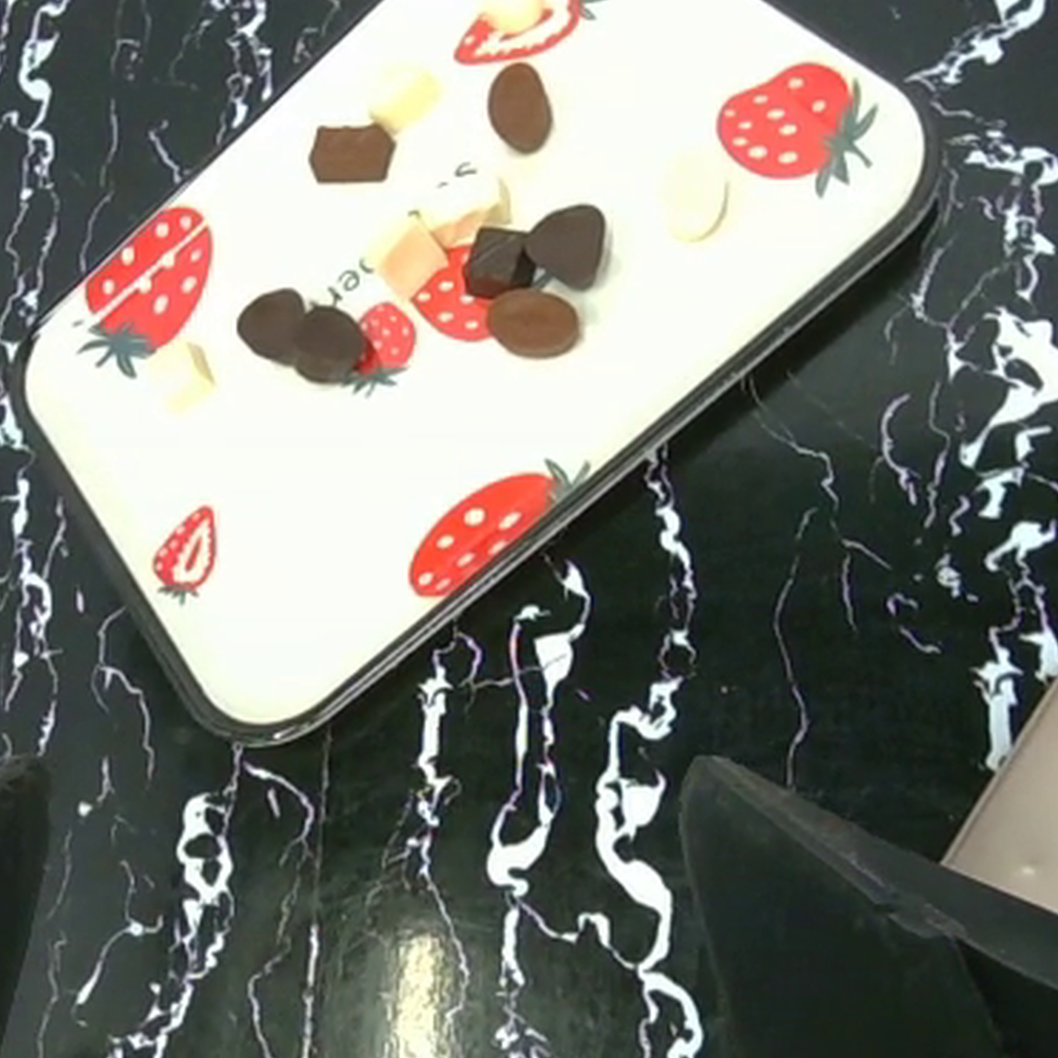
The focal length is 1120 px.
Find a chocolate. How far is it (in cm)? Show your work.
Location: (517, 95)
Endpoints: (520, 64), (520, 152)
Span in pixels = 152 - 64 = 88 px
Physical span ≈ 3.5 cm
Depth = focal length · physical span / span in pixels = 1120 · 3.5 / 88 = 44.5 cm
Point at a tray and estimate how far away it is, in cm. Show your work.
Location: (263, 517)
Endpoints: (112, 570), (771, 7)
Span in pixels = √((771 - 112)² + (570 - 7)²) = 867 px
Physical span ≈ 35.4 cm
Depth = focal length · physical span / span in pixels = 1120 · 35.4 / 867 = 45.7 cm
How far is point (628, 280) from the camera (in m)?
0.435
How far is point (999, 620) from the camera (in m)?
0.356
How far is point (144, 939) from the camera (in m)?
0.448
